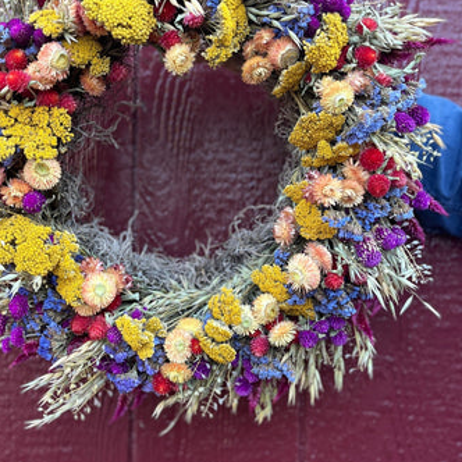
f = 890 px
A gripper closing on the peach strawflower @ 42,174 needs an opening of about 0.04 m.
